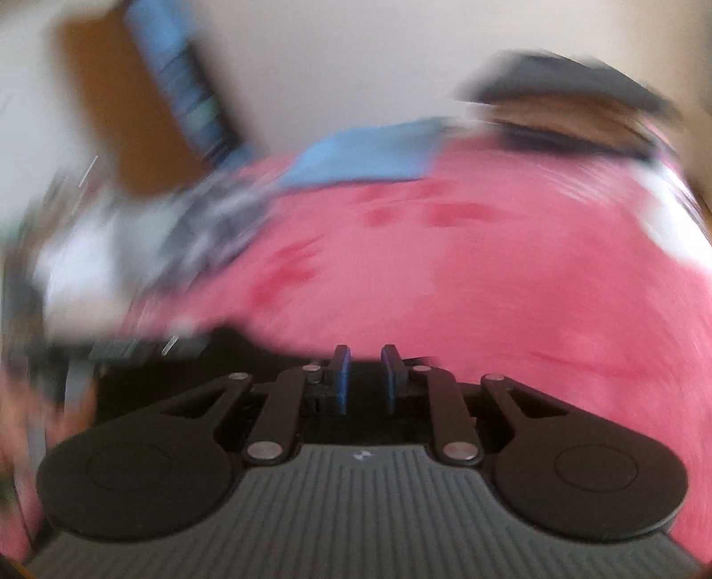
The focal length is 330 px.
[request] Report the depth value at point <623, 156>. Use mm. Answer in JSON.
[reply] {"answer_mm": 268}
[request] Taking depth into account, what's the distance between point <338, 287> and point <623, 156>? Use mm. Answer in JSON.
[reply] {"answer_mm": 348}
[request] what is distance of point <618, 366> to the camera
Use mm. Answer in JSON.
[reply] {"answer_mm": 133}
